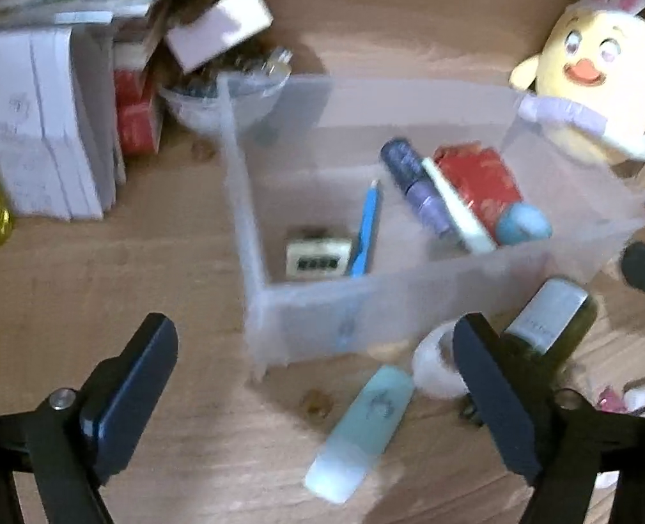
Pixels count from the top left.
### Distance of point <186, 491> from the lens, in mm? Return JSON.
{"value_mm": 149}

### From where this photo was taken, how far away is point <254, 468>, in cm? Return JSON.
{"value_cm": 16.1}

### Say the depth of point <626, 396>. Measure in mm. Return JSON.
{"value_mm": 192}

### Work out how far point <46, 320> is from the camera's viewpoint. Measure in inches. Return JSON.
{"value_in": 7.3}

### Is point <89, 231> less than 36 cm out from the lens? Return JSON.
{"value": true}

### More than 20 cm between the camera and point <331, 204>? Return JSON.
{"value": true}

